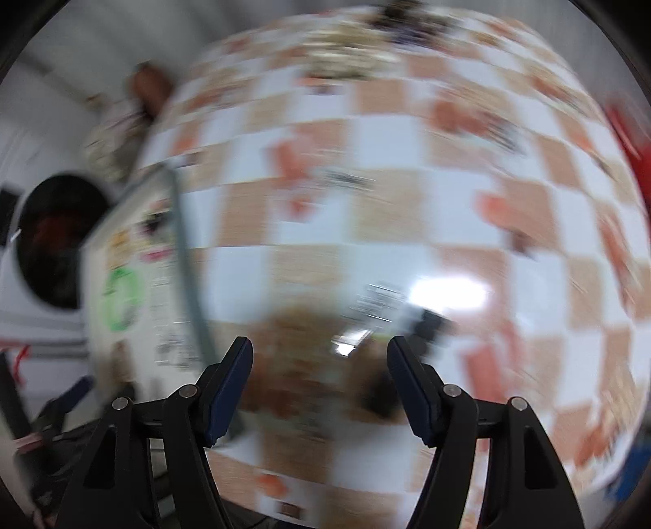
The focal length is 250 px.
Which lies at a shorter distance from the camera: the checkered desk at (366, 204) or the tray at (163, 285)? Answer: the checkered desk
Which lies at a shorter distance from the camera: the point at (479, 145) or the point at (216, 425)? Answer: the point at (216, 425)
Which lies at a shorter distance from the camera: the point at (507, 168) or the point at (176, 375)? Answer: the point at (507, 168)
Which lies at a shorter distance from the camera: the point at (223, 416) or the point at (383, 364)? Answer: the point at (223, 416)
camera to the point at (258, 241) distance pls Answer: 206 millimeters
